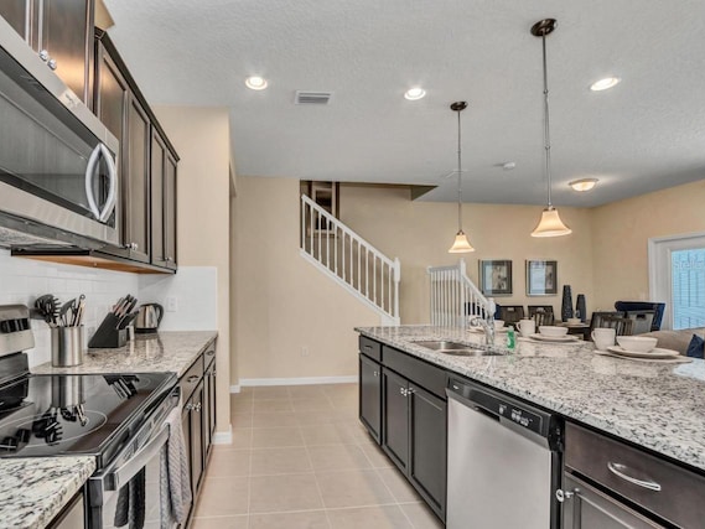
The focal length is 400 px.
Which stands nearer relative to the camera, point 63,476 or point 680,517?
point 63,476

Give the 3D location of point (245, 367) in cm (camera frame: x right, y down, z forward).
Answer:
(-137, 132, 509)

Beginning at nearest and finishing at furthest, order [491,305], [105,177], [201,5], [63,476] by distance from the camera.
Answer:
1. [63,476]
2. [105,177]
3. [201,5]
4. [491,305]

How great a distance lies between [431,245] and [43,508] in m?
6.79

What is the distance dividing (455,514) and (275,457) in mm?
1584

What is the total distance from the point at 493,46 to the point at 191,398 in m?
2.70

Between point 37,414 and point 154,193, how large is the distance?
1.67 m

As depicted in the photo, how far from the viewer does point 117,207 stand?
5.13 feet

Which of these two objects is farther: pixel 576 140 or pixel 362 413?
pixel 576 140

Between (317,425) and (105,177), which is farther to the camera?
(317,425)

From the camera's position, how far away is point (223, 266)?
10.7ft

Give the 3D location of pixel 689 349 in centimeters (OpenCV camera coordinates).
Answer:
(265, 67, 329)

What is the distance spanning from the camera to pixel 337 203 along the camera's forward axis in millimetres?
6503

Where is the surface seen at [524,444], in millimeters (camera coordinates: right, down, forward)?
(578, 606, 1385)

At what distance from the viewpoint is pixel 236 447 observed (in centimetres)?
315

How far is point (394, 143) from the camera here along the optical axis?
424 centimetres

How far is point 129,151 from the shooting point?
2033 mm

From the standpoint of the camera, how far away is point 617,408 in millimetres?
1154

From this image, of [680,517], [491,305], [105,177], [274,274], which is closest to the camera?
[680,517]

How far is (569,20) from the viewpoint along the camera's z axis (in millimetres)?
2298

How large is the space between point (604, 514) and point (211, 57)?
2.95m

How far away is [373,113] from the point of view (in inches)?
137

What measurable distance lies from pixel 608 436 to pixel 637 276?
707 cm
